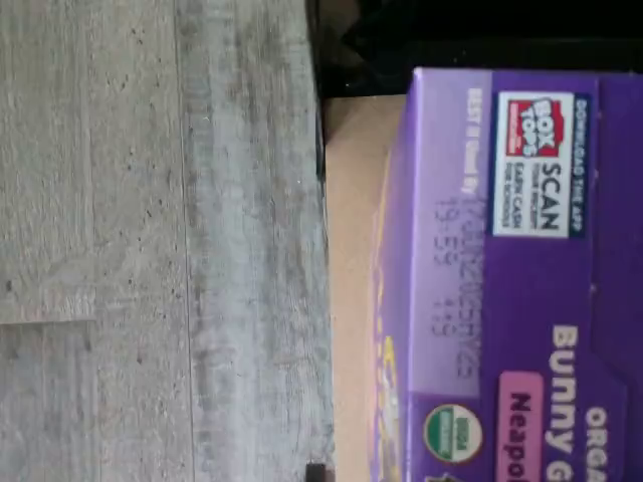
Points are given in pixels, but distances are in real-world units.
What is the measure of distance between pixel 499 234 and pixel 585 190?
0.053 ft

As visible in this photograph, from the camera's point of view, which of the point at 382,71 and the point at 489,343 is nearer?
the point at 489,343

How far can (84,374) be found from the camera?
37.7 centimetres

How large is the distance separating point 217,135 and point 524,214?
304 mm

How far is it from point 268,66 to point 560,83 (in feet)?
0.993

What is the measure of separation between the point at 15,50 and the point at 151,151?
0.106m

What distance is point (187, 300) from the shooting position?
1.242 ft

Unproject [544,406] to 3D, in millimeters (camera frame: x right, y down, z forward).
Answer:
(36, 26, 103)

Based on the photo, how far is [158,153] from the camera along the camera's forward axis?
38.1 centimetres

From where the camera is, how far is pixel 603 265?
10.3 cm

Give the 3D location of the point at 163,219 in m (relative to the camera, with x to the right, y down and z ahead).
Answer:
(-0.105, -0.020, 0.380)

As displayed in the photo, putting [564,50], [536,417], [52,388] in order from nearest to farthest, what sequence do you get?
[536,417], [564,50], [52,388]

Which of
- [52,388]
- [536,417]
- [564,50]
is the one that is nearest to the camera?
[536,417]

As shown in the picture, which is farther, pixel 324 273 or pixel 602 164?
pixel 324 273

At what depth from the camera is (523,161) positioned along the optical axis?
10.4cm

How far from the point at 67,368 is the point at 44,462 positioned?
0.195 feet

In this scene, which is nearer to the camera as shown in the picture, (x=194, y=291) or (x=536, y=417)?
(x=536, y=417)

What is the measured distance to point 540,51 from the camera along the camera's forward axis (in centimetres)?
25.1

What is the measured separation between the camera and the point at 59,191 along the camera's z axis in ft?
1.247

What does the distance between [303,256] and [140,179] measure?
4.46 inches

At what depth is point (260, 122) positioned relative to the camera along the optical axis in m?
0.382

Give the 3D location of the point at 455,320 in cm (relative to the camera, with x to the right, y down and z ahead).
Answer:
(2.2, 1.2, 10.5)

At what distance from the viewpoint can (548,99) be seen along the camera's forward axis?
10.4cm
